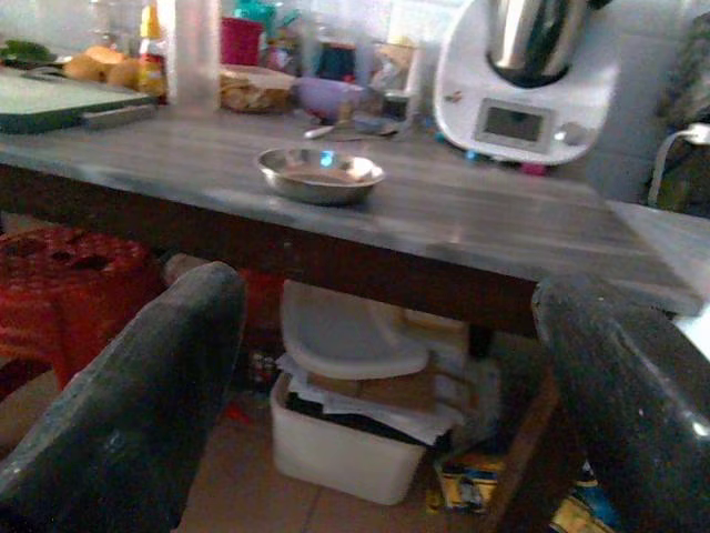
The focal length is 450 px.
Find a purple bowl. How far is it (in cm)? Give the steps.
Location: (322, 97)
Endpoints: (297, 94), (356, 104)
Span in pixels = sqrt((356 - 297)^2 + (104 - 94)^2) = 60 px
Real span: about 11.2 cm
Depth = focal length * real span / span in pixels = 450 * 11.2 / 60 = 84.0 cm
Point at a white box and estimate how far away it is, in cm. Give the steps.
Location: (363, 465)
Endpoints: (272, 417), (407, 488)
Span in pixels = sqrt((407 - 272)^2 + (488 - 417)^2) = 153 px
Real span: about 29.0 cm
Depth = focal length * real span / span in pixels = 450 * 29.0 / 153 = 85.3 cm
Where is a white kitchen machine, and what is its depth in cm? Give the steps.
Location: (528, 71)
Endpoints: (435, 82), (616, 82)
Span in pixels = 616 - 435 = 181 px
Real span: about 27.8 cm
Depth = focal length * real span / span in pixels = 450 * 27.8 / 181 = 69.1 cm
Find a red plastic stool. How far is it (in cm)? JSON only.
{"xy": [74, 285], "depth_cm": 63.3}
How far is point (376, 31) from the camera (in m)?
0.90
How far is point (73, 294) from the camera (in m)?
0.62
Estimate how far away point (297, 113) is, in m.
0.81
